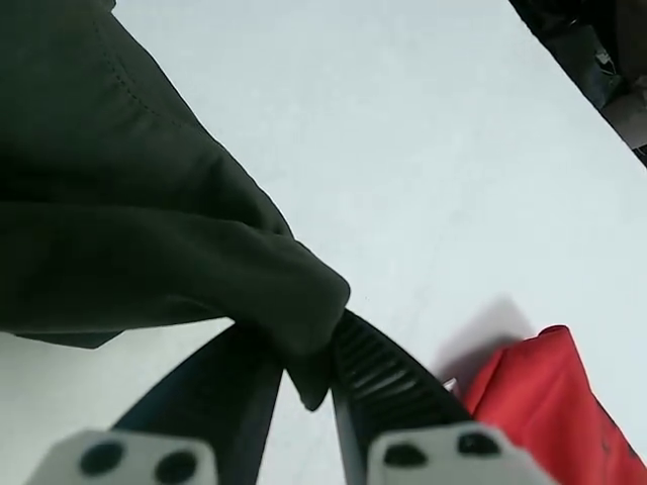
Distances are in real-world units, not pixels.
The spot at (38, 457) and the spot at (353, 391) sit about 12.4 cm from each other.
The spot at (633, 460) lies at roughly 27.3 cm from the camera.
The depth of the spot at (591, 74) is 169.4 cm.
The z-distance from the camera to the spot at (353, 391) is 9.5 cm.
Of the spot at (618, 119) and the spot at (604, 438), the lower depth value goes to the spot at (604, 438).
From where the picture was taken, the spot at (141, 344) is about 17.5 cm away.
